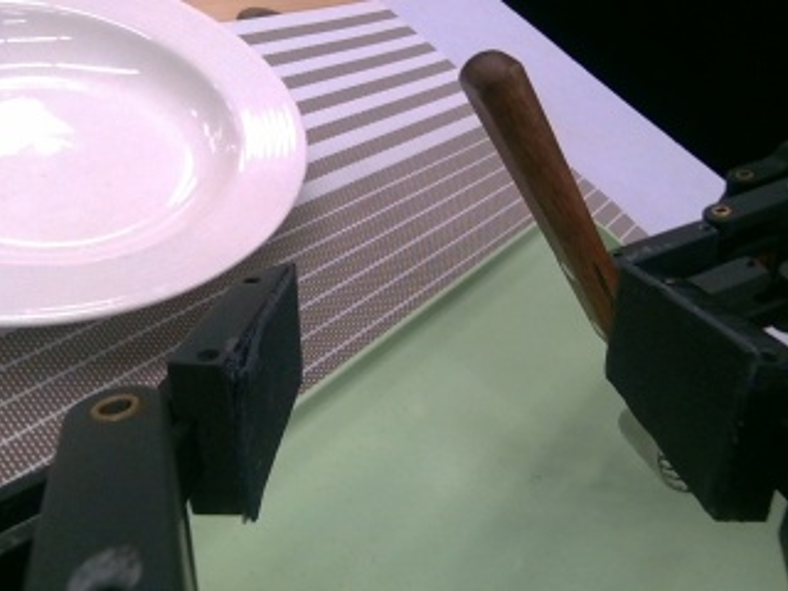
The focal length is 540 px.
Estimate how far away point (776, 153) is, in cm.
17.8
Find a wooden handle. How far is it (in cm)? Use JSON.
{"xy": [493, 80], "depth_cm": 10.6}
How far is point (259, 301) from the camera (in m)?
0.088
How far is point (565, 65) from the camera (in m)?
0.490
